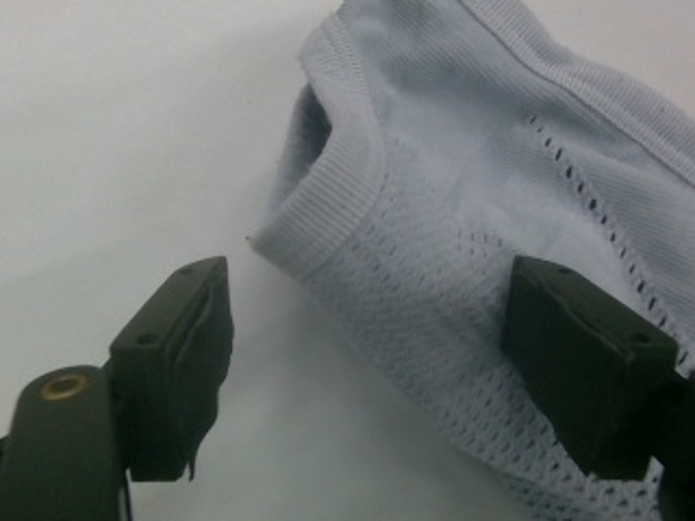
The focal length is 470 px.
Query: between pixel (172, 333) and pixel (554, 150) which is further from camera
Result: Pixel (554, 150)
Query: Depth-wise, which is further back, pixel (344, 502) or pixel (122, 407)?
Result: Pixel (344, 502)
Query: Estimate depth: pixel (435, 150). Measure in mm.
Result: About 146 millimetres
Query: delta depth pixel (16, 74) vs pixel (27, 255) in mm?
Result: About 21 millimetres
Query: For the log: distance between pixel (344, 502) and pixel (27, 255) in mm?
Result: About 117 millimetres
